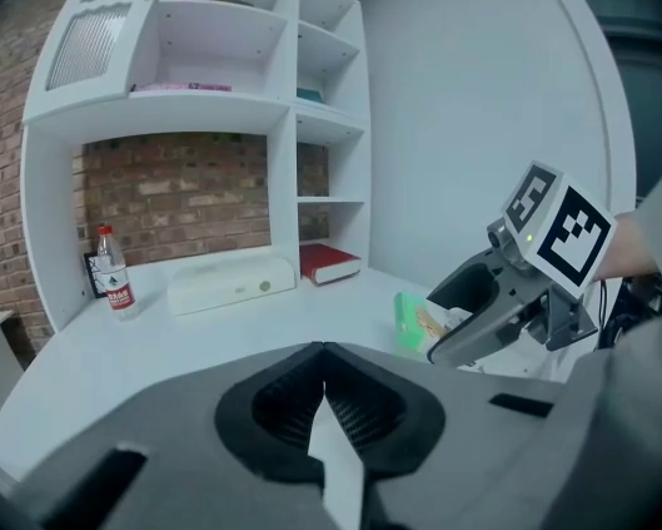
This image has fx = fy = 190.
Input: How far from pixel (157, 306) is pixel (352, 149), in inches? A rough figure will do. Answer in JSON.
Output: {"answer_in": 32}
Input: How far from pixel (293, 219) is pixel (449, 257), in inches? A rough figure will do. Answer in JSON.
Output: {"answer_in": 26}
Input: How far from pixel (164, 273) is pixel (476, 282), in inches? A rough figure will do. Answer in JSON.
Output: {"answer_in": 31}
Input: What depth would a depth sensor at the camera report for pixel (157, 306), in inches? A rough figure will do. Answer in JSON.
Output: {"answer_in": 15}
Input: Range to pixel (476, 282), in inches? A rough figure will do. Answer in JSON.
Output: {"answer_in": 8}
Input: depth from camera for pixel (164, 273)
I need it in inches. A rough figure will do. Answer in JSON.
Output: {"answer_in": 20}
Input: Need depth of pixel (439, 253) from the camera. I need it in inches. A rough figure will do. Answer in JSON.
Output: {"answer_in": 31}
